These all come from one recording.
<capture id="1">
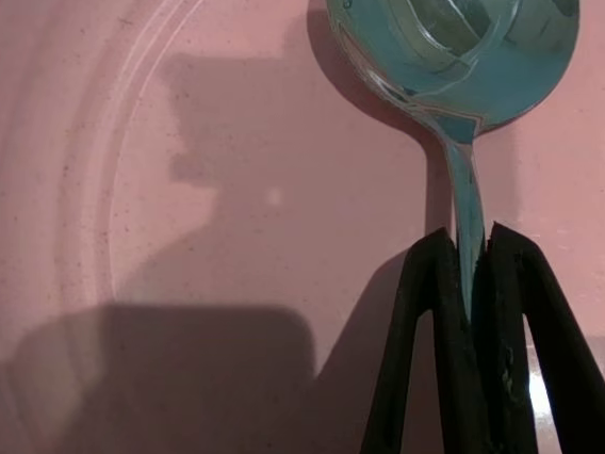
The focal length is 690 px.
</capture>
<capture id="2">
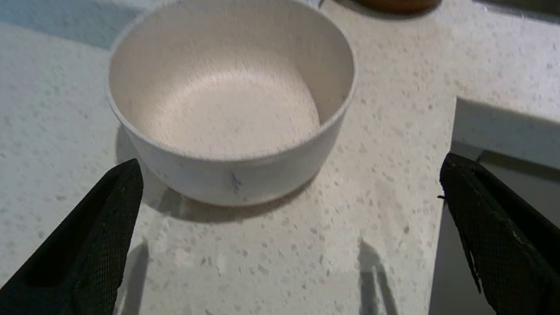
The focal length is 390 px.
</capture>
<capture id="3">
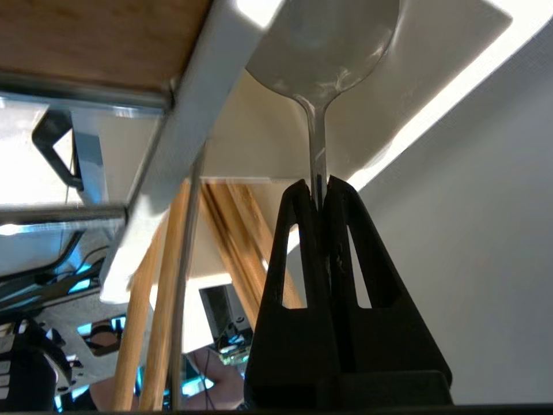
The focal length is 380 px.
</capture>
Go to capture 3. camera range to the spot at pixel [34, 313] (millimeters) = 382
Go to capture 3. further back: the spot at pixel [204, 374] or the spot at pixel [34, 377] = spot at pixel [204, 374]
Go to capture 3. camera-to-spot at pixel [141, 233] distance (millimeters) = 117
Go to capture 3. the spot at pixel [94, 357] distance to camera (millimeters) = 442
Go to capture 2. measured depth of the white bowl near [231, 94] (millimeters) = 228
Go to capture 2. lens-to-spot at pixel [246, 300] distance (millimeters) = 164
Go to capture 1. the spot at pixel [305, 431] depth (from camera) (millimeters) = 125
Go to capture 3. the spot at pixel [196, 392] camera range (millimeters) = 1732
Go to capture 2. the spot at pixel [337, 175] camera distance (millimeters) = 202
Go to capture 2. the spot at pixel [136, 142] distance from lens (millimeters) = 155
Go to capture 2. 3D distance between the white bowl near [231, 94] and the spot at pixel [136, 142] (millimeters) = 85
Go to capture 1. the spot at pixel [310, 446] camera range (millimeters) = 124
